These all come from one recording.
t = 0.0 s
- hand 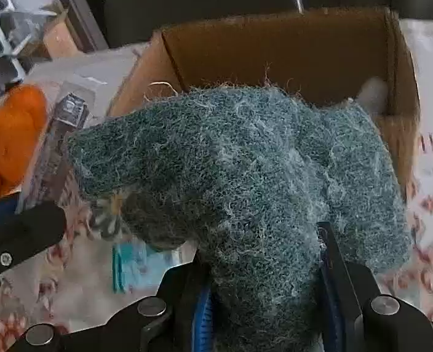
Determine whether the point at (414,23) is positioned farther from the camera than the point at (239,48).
yes
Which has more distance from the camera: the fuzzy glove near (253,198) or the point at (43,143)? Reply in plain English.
The point at (43,143) is more distant.
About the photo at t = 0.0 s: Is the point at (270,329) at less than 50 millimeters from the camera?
no
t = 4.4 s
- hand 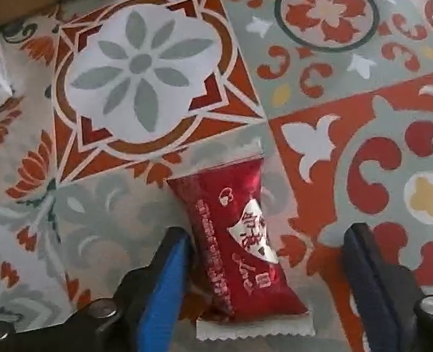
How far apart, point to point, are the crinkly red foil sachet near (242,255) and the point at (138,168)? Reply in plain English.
approx 60 millimeters
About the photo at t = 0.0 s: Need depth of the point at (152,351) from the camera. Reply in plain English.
Around 76 millimeters.
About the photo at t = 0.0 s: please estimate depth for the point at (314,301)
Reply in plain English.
About 97 millimeters from the camera.
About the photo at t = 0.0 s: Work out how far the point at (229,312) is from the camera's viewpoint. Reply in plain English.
Around 96 millimeters.
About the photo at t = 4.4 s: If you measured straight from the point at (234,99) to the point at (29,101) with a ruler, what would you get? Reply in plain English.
That's roughly 105 millimeters.
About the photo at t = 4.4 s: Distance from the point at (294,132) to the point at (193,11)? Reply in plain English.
It comes to 85 millimeters.
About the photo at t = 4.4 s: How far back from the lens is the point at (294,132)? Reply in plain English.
143 millimeters from the camera.
